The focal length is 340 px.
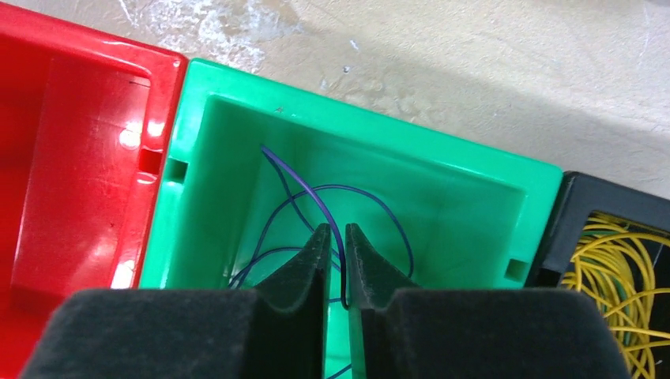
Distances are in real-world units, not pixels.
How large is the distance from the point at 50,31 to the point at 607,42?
23.9 cm

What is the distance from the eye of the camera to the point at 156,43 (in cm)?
17.9

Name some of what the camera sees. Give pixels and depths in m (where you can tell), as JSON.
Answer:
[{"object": "empty red bin", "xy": [95, 44], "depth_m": 0.105}, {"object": "yellow cables", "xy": [624, 268]}, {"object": "black bin", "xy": [581, 205], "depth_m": 0.105}, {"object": "green bin", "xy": [356, 125], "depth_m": 0.104}]

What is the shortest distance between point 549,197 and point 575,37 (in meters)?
0.121

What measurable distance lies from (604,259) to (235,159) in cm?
18.5

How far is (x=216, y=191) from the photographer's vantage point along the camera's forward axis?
125mm

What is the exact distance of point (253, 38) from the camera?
0.178 metres

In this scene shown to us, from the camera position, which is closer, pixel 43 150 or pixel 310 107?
pixel 310 107

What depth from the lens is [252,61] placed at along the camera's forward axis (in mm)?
179

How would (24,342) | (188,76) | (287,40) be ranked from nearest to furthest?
(24,342) → (188,76) → (287,40)

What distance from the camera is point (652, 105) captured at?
17.8 cm

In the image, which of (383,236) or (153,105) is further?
(383,236)

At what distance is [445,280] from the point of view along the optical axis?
145 millimetres

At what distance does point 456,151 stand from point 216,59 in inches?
5.44

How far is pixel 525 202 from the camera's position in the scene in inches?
4.17

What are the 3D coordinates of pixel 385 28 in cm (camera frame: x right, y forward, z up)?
(2.3, 17.6, 8.6)

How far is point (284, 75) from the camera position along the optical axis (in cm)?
18.0

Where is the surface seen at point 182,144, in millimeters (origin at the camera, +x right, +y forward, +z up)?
(-49, 106, 16)
